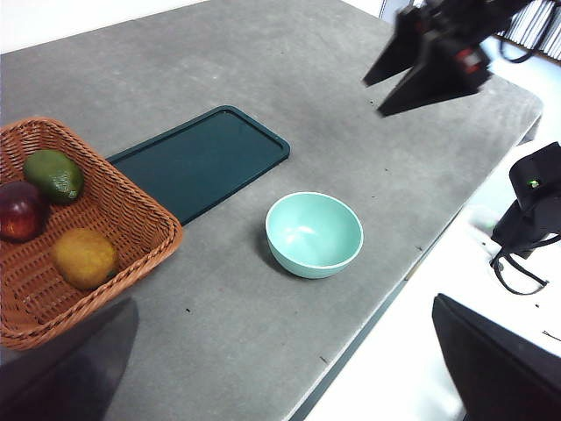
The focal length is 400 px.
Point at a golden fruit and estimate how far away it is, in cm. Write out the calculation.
Pixel: (54, 176)
Edge pixels: (31, 154), (78, 195)
Apparent size = sqrt((78 - 31)^2 + (195 - 154)^2) = 62 px
Physical size ≈ 7.4 cm
Depth = focal length * physical size / apparent size = 400 * 7.4 / 62 = 47.7 cm
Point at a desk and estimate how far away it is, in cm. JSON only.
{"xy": [290, 80], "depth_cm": 80.4}
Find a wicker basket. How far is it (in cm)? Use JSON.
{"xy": [131, 205], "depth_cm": 47.0}
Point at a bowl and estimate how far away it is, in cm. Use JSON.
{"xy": [313, 232], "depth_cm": 53.4}
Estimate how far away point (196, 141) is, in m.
0.634
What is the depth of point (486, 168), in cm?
69.8
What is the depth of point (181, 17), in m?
0.916
